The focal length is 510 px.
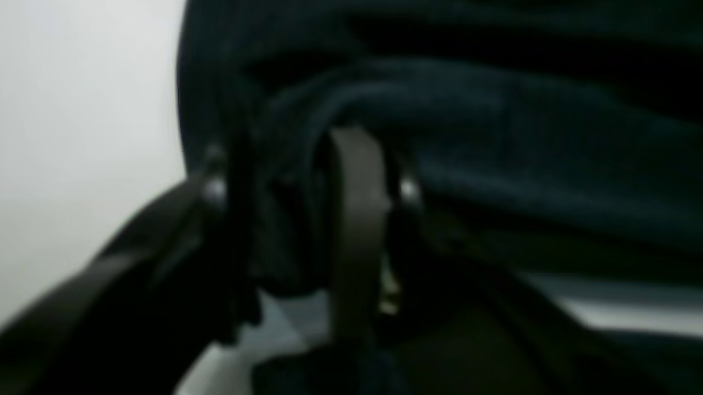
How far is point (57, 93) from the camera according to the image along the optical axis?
150 millimetres

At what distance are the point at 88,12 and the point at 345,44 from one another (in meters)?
0.082

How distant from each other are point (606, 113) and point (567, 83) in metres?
0.013

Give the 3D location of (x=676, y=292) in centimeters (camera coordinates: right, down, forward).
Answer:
(8.4, 2.5, 14.3)

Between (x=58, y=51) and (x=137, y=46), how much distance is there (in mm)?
26

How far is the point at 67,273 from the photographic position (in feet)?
0.487

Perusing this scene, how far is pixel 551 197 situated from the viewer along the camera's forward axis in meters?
0.137

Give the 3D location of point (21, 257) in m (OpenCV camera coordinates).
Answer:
(-0.103, 0.019, 0.149)

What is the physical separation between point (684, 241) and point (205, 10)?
140 mm

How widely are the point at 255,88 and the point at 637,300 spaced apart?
115mm

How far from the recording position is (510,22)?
140mm

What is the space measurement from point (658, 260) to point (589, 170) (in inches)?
1.15

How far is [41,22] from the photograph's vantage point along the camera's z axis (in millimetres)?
150

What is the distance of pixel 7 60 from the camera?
15.1 centimetres

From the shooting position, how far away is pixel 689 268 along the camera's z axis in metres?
0.142

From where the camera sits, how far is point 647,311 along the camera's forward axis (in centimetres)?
14.3

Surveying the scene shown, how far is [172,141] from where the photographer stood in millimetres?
149

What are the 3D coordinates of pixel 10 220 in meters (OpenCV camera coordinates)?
(-0.107, 0.007, 0.150)
